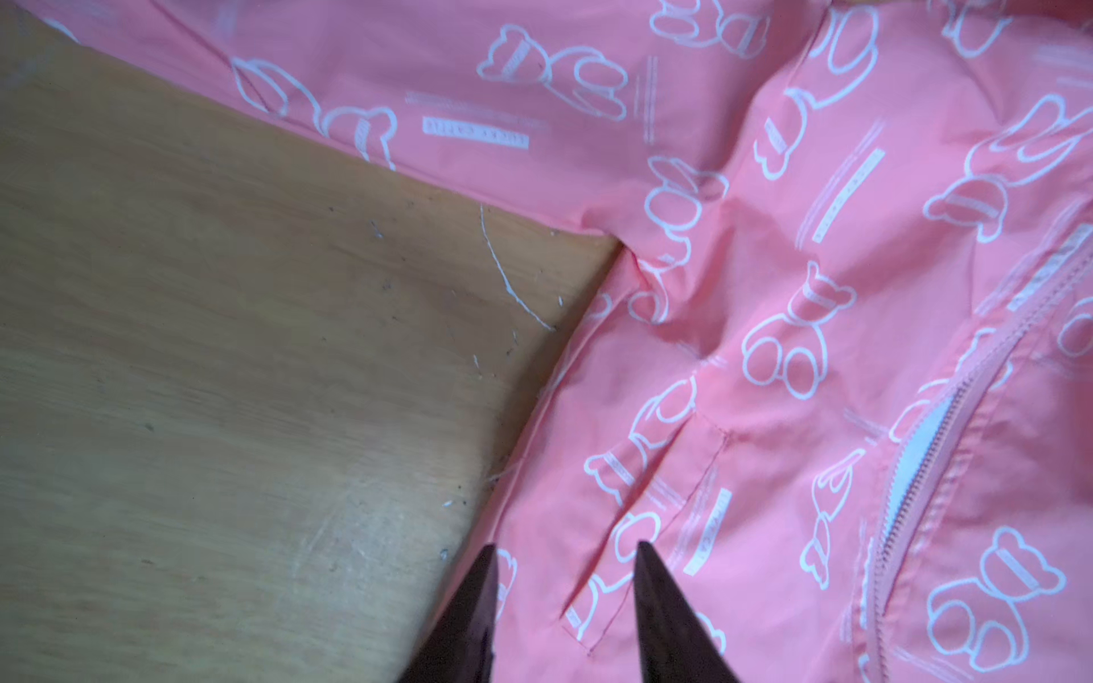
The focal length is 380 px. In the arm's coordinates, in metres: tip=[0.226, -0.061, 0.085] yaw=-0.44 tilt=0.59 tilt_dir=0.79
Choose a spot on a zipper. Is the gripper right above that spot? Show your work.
Zipper: at (923, 474)
Spot straight below the gripper: (514, 479)
Gap right in the picture: about 0.220 m
Gap up in the picture: about -0.008 m
Picture right, in the arm's axes = (cos(yaw), sin(yaw)) = (cos(-0.44), sin(-0.44)) = (0.905, -0.426)
Picture up, in the arm's axes = (-sin(yaw), cos(yaw)) = (0.426, 0.905)
Move = gap right * picture right + gap up * picture up = 0.220 * (0.905, -0.426) + (-0.008) * (0.426, 0.905) = (0.196, -0.101) m
Goal = tip + move = (0.226, -0.061) + (0.196, -0.101) = (0.422, -0.162) m
Distance to move = sqrt(0.196^2 + (-0.101)^2) = 0.220 m
Lined up (within 0.02 m)? 0.220 >= 0.02, so no
